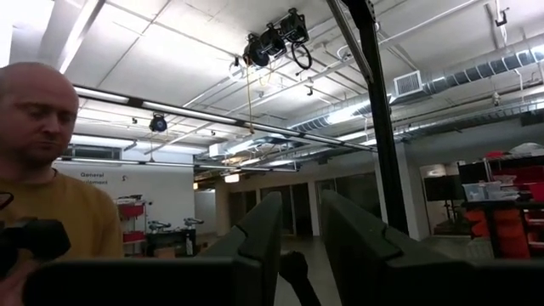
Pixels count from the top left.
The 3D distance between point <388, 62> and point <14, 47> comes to 4.0 m.
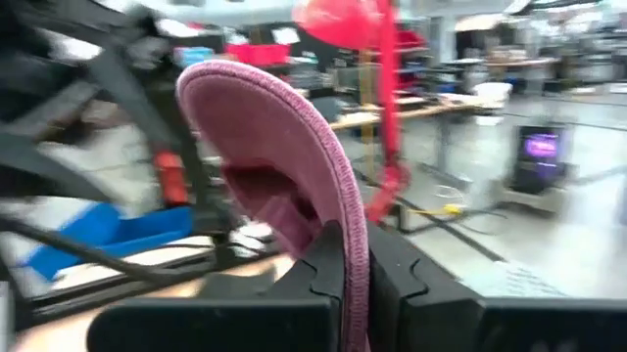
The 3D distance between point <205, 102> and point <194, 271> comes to 0.6 m.
